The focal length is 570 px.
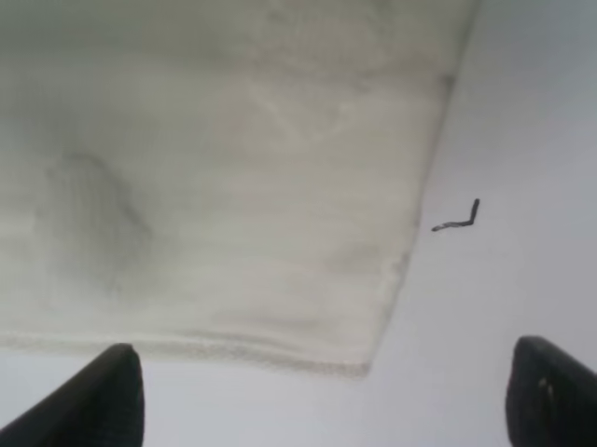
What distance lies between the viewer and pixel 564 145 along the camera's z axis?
0.494 ft

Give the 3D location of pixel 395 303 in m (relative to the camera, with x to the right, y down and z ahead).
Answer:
(0.029, 0.024, 0.168)

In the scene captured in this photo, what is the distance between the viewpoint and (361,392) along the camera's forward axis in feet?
0.60

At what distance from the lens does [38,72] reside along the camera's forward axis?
12.7 cm

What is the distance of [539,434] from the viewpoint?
9.5 centimetres

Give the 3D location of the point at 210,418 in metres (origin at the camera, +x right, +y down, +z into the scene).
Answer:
(-0.027, 0.063, 0.180)

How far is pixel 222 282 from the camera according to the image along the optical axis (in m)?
0.16

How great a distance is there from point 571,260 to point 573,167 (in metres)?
0.03

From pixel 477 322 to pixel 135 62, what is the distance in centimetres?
12.2

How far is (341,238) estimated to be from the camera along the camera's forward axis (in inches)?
6.12

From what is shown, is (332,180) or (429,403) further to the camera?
(429,403)

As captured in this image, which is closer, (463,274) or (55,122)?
(55,122)

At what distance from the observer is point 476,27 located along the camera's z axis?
0.13 meters

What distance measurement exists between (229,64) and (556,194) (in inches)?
3.76

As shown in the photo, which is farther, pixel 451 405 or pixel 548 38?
pixel 451 405

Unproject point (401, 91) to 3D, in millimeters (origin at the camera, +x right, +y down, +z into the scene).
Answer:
(26, -32, 140)

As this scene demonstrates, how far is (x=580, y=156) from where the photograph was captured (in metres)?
0.15

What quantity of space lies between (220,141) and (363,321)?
0.231 feet

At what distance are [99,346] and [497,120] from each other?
125mm

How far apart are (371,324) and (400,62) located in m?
0.08

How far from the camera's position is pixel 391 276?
164mm
